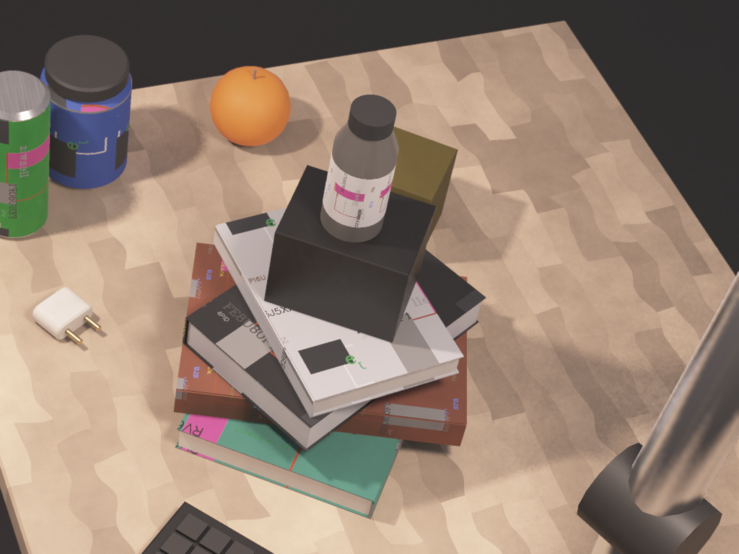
Check whether the distance from the camera to the bottle @ column 361, row 171 is below 1.7 meters.

yes

Estimate depth: the plug @ column 64, row 314. Roughly is fine.

Around 1.3 meters.

How much distance separates the camera from pixel column 226, row 451? Roughly is fine.

1.3 meters from the camera.

